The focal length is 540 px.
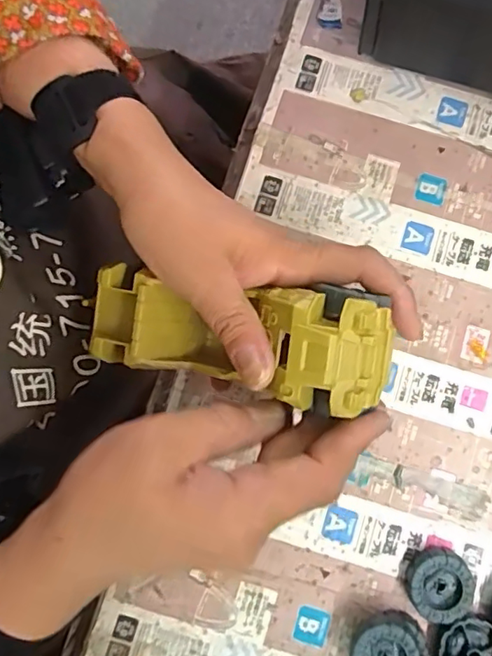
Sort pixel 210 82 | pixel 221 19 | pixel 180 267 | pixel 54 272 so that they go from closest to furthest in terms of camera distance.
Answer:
1. pixel 180 267
2. pixel 54 272
3. pixel 210 82
4. pixel 221 19

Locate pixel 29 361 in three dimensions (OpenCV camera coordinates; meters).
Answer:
(-0.115, 0.016, 0.313)

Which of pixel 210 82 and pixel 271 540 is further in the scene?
pixel 210 82

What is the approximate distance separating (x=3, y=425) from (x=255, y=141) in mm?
229

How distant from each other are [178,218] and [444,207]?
19.4 cm

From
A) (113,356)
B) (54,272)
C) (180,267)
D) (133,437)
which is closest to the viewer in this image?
(133,437)

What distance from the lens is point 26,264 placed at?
328mm

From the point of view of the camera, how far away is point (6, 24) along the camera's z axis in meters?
0.281

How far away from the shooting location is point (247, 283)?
272mm

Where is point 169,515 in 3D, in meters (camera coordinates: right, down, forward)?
(-0.029, 0.072, 0.227)

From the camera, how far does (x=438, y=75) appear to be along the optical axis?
348 mm

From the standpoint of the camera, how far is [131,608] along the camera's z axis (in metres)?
0.351

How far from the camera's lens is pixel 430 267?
0.352m

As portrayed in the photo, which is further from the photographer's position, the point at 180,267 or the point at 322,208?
the point at 322,208

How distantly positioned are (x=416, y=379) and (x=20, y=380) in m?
0.232

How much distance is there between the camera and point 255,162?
0.365 m

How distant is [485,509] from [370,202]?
211mm

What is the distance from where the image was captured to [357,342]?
242mm

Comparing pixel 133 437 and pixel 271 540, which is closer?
pixel 133 437

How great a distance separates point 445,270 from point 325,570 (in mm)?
204

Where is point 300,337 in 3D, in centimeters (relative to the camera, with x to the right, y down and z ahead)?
(2.6, 0.3, 24.5)

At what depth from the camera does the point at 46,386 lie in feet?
1.028

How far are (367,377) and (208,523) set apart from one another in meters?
0.090
